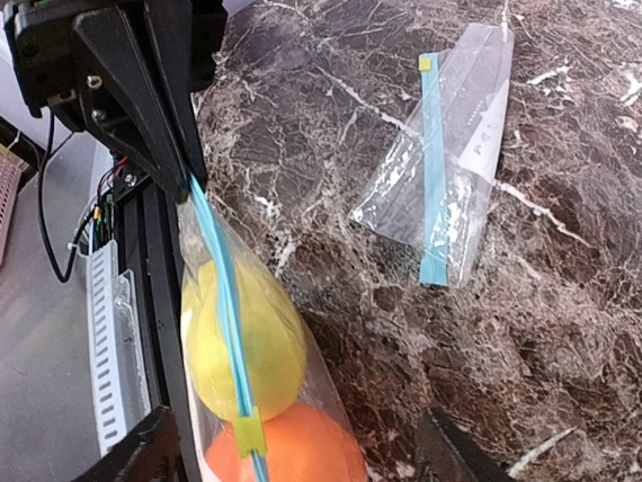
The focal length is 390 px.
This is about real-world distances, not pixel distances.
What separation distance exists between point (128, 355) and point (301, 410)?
20.6 cm

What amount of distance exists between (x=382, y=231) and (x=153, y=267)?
19.8 cm

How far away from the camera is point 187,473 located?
0.212 metres

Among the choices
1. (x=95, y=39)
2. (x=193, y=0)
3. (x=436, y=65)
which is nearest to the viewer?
(x=95, y=39)

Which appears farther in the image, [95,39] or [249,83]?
[249,83]

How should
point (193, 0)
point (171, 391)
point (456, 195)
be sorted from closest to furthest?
1. point (193, 0)
2. point (456, 195)
3. point (171, 391)

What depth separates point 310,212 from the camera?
269mm

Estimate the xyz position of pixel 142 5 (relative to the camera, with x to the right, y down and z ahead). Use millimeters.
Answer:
(-68, -92, 119)

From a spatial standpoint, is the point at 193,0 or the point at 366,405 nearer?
the point at 193,0

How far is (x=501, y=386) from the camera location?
0.170 meters

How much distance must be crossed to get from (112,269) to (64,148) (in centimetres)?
38.4

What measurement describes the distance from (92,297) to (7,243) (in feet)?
1.194

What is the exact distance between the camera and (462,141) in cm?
22.9

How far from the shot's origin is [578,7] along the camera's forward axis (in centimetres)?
24.8

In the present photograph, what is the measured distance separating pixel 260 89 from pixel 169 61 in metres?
0.259

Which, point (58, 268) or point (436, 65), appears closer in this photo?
point (436, 65)

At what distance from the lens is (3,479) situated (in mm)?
275

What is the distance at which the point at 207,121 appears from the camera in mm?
380

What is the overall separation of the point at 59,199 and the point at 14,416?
309mm

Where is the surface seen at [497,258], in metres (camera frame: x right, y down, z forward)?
(0.098, 0.010, 0.200)

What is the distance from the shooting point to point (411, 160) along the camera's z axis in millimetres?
245

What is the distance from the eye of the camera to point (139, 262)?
1.054ft

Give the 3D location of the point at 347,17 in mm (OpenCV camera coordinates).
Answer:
(32, -240, 368)
